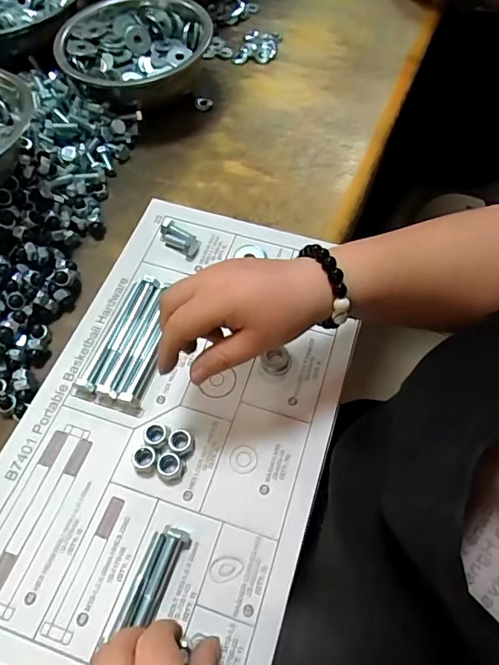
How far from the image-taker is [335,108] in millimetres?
582

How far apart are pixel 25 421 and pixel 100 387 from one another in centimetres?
6.3

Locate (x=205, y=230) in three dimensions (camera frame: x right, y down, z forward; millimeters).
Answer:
(-42, -98, 450)

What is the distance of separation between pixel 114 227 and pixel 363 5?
0.545 meters

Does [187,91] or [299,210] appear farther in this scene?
[187,91]

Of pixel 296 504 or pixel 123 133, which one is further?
pixel 123 133

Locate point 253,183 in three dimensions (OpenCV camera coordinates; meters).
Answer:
(0.004, -0.163, 0.513)

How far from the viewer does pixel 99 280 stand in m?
0.448

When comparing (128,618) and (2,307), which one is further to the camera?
(2,307)

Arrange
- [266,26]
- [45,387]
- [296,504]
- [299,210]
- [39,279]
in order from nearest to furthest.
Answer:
[296,504]
[45,387]
[39,279]
[299,210]
[266,26]

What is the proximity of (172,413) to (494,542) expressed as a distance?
239mm

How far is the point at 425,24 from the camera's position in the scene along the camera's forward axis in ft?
2.286

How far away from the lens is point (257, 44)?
0.634 meters

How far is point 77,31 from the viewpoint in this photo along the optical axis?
53.0 centimetres

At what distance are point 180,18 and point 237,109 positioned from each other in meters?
0.123

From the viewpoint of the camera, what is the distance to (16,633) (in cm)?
28.8

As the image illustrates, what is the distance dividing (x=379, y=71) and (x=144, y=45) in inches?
12.33

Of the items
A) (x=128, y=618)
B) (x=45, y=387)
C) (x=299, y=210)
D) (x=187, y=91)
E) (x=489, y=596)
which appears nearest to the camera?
(x=489, y=596)

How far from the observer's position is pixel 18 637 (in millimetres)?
287

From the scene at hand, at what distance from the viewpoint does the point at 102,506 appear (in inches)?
12.95

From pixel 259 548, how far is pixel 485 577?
169mm

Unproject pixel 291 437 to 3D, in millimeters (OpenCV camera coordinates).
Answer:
(32, 79, 355)

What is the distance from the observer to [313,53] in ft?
2.075
